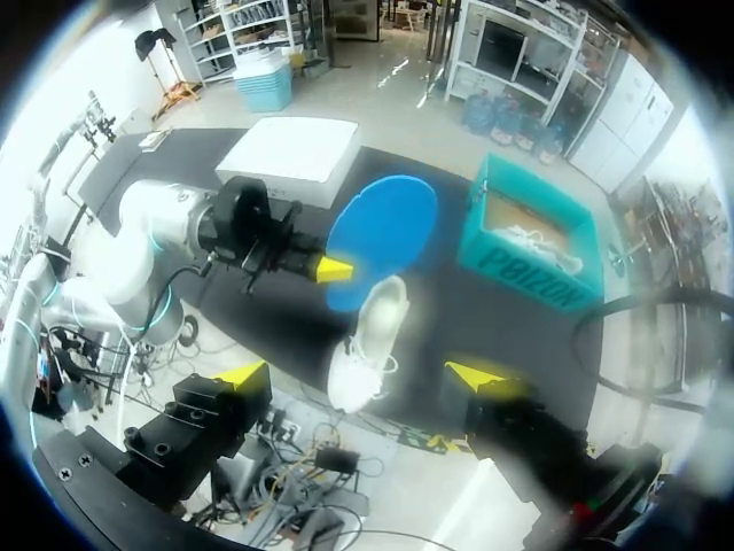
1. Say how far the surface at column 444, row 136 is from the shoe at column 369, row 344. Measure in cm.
218.2
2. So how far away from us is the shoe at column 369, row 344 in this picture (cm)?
44.0
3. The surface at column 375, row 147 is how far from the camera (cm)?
181.0
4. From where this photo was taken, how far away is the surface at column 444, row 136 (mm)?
1880
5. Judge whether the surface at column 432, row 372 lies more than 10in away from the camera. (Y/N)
Y
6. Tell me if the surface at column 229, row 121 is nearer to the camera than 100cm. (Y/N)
N
